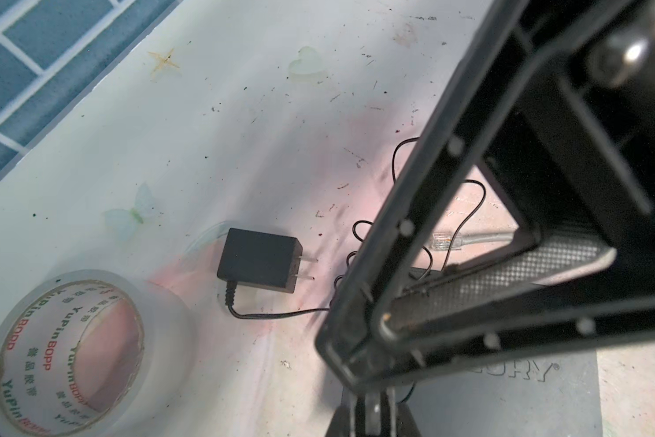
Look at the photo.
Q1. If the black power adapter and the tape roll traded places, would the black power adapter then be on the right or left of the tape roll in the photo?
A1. left

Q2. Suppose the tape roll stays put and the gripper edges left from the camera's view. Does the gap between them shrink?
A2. yes

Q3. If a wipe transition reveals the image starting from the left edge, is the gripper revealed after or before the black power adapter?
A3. after

